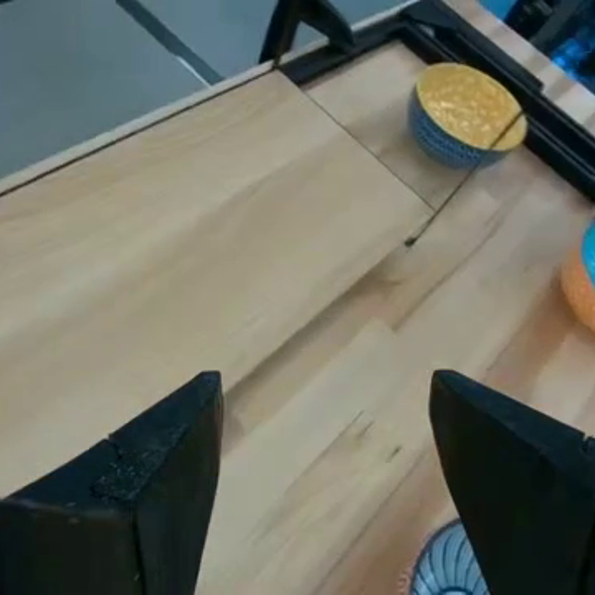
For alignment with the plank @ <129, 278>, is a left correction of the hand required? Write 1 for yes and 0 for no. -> 1
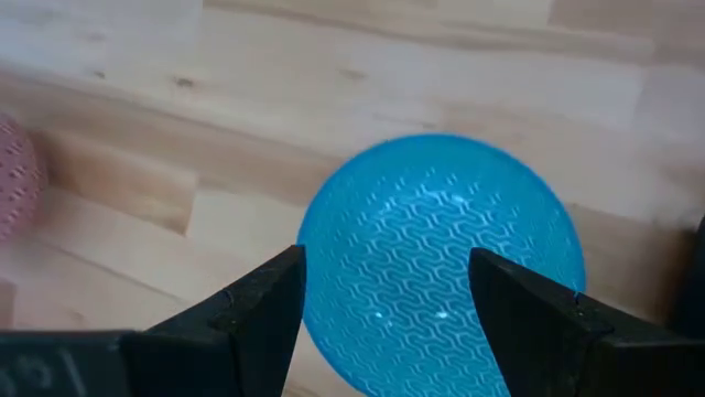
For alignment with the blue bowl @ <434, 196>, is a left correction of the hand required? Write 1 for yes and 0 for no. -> 0
